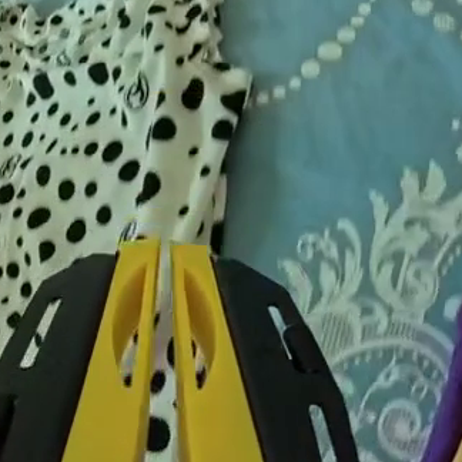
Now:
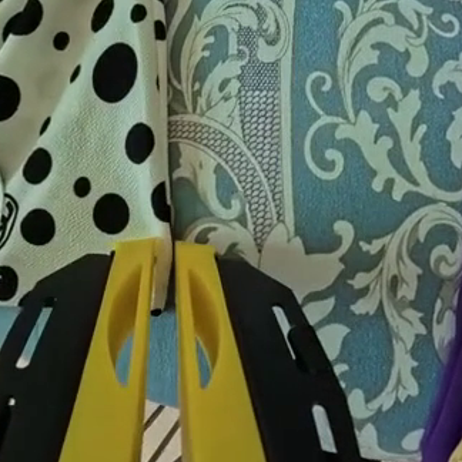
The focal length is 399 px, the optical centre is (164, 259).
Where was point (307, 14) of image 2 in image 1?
hidden
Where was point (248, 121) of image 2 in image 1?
out of view
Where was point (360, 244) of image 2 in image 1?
out of view
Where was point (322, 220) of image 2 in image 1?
out of view
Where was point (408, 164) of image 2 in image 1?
out of view
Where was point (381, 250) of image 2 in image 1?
out of view
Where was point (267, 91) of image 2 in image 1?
out of view
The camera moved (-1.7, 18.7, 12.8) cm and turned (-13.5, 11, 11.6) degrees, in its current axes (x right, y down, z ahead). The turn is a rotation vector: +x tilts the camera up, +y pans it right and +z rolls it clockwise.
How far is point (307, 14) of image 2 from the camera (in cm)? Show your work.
Match in image 1: hidden, so can't triangulate
Depth by eye ≈ 18.3 cm
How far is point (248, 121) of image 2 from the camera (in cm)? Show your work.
Match in image 1: out of view, so can't triangulate
Depth by eye ≈ 20.2 cm
